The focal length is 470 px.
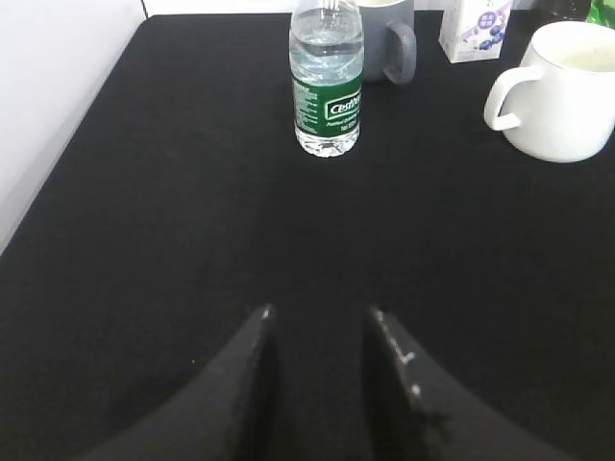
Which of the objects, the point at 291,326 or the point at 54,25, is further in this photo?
the point at 54,25

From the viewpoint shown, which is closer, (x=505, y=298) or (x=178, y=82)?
(x=505, y=298)

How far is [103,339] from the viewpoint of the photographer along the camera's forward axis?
11.96 inches

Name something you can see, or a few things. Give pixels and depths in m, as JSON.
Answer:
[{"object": "green label", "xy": [328, 108], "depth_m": 0.373}]

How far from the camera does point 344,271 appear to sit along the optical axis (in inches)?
13.21

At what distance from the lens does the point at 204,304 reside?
1.046 ft

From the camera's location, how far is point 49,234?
0.37 metres

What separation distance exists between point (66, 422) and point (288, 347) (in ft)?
0.43

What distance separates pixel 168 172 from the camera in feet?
1.35

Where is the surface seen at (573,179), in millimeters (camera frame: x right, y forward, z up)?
(219, 394, 29)

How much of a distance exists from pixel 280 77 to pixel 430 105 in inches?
6.33

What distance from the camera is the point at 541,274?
1.083 ft

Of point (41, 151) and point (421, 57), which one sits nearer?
point (41, 151)

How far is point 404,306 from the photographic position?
314mm

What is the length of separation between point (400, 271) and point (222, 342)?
131mm

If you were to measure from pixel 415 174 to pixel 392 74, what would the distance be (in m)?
0.13

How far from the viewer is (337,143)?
0.41 metres

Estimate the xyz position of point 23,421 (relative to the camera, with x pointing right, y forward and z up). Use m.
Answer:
(-0.161, 0.270, -0.118)
